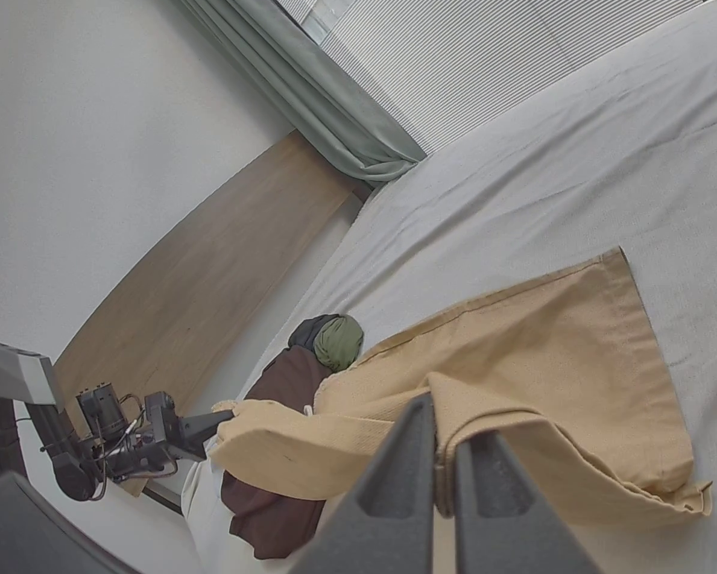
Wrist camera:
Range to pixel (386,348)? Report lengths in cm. 48
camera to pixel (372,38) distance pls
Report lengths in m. 1.03
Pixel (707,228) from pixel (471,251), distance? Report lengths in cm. 35
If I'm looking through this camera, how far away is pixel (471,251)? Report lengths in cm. 49
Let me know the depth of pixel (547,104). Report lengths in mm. 650
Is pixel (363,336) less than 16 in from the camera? no
